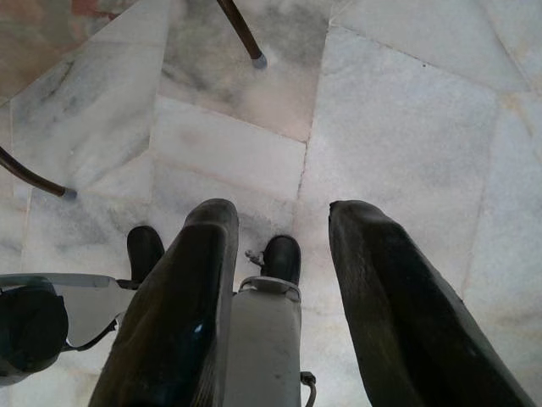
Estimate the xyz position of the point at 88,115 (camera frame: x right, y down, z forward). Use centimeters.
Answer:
(-35.5, -15.9, 66.1)

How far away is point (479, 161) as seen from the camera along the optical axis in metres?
0.606

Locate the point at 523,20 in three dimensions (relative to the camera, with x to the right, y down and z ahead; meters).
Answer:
(0.445, -0.310, 0.598)

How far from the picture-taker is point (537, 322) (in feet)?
1.947

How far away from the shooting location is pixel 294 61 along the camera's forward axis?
0.623 m

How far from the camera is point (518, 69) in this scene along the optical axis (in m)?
0.600

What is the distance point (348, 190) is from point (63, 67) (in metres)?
0.609

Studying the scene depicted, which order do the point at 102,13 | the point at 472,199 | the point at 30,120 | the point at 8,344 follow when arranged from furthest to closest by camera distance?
the point at 30,120
the point at 472,199
the point at 102,13
the point at 8,344

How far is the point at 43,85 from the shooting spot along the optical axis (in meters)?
0.682

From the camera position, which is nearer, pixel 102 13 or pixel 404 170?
pixel 102 13

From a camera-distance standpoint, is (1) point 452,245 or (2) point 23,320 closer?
(2) point 23,320

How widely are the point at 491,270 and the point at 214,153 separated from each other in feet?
1.781

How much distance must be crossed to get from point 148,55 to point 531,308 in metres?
0.837

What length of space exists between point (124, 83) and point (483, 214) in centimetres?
71.1

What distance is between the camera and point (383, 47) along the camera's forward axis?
61.5cm

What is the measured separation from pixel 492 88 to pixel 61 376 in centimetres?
98.3

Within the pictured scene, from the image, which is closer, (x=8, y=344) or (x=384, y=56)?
(x=8, y=344)

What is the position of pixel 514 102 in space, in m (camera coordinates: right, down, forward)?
(0.433, -0.169, 0.601)

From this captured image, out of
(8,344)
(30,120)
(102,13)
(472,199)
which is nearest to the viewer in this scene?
(8,344)

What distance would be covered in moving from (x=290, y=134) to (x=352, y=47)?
19.2cm

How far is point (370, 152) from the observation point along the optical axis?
0.618 meters

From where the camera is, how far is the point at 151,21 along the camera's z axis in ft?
2.137

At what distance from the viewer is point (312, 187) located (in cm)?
62.5
